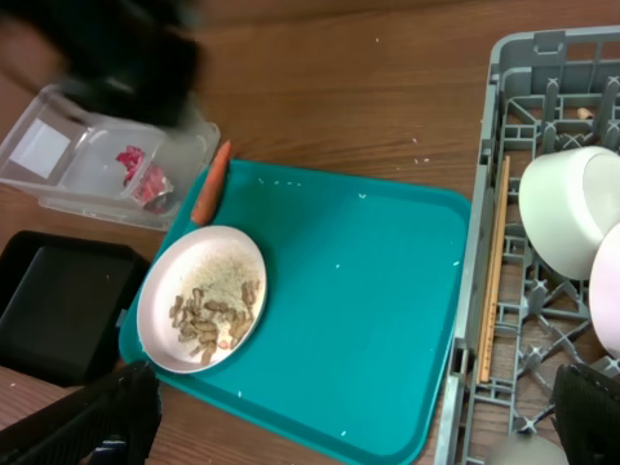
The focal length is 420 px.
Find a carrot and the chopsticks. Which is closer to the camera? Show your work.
Carrot: pixel (212, 180), depth ≈ 58.8 cm
Chopsticks: pixel (494, 279), depth ≈ 41.9 cm
Comparison: 41.9 < 58.8
Closer: chopsticks
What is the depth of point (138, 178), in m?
0.525
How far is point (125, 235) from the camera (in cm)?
63.2
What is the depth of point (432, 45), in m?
0.607
